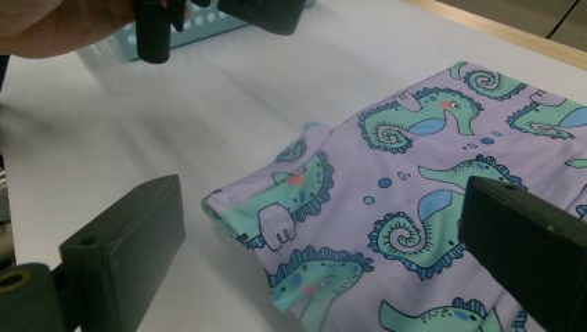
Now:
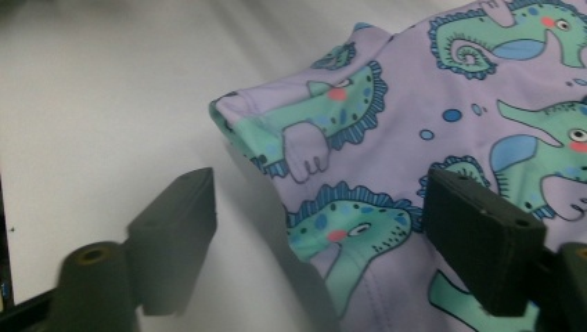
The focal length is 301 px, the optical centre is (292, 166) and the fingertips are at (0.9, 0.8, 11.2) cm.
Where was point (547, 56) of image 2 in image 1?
[448, 129]
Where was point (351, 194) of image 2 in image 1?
[317, 255]
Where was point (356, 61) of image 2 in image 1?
[307, 153]
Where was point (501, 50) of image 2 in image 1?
[415, 128]
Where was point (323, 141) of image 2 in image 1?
[289, 217]
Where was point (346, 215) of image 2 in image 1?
[316, 272]
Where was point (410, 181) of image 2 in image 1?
[361, 238]
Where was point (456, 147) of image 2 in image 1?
[391, 206]
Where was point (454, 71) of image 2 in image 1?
[382, 149]
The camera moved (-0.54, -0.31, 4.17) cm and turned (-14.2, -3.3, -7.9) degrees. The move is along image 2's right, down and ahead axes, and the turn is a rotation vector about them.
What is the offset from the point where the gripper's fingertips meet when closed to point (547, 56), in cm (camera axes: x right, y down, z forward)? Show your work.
Match in image 1: (448, 129)
Lens distortion: small
Corrected for the turn = (448, 129) rotated by (14.2, 3.3, 7.9) degrees = (490, 73)
Parallax in x = 490 - 547 = -57 px
Pixels from centre = 490 - 292 = 198 px
Depth = (focal length * move right - pixels from centre * move ahead) / parallax = (301 * (-0.54) - 198 * 4.17) / (-57) = (-162.54 - 825.66) / (-57) = -988.2 / (-57) = 17.3 cm
Right of the camera: about 14.8 cm
Down from the camera: about -6.5 cm
Offset = (right, down, depth) - fingertips = (14.8, -6.5, 17.3) - (0.9, 0.8, 11.2) = (13.9, -7.3, 6.1) cm
Between the fingers? no
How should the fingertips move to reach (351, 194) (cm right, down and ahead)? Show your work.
Match in image 1: (317, 255)
Lens distortion: small
Corrected for the turn = (317, 255) rotated by (14.2, 3.3, 7.9) degrees = (326, 182)
Parallax in x = 326 - 351 = -25 px
Pixels from centre = 326 - 292 = 34 px
Depth = (focal length * move right - pixels from centre * move ahead) / parallax = (301 * (-0.54) - 34 * 4.17) / (-25) = (-162.54 - 141.78) / (-25) = -304.32 / (-25) = 12.2 cm
Right of the camera = (x - centre x) * depth / focal length = (351 - 292) * 12.2 / 301 = 2.4 cm
Down from the camera = (y - centre y) * depth / focal length = (194 - 166) * 12.2 / 301 = 1.1 cm
Offset = (right, down, depth) - fingertips = (2.4, 1.1, 12.2) - (0.9, 0.8, 11.2) = (1.5, 0.3, 1.0) cm
Between the fingers? maybe
